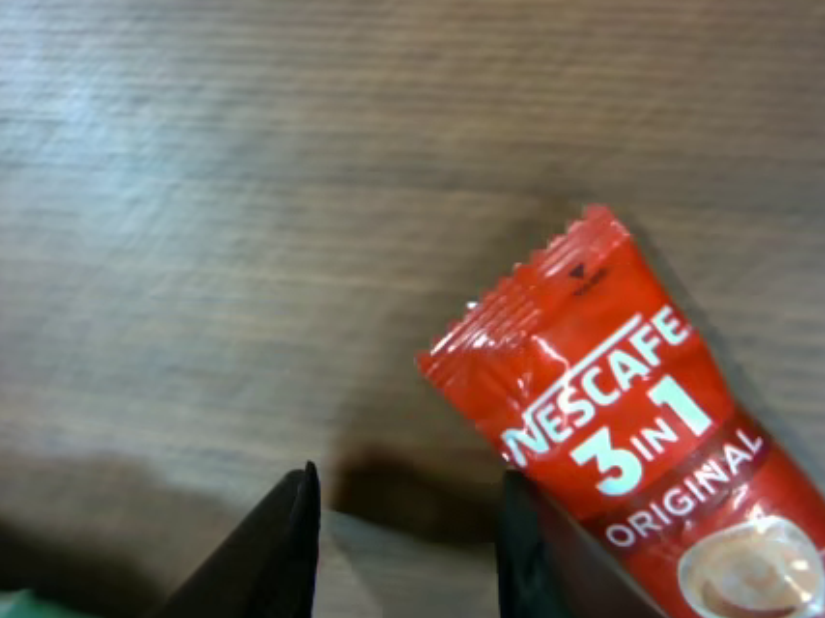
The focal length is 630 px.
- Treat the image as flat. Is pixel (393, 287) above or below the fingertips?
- Pixel (393, 287) appears above the fingertips in the image.
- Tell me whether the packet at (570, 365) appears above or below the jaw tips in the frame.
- In the frame, the packet at (570, 365) is above the jaw tips.
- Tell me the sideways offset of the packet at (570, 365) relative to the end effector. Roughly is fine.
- Approximately 2 cm to the right.
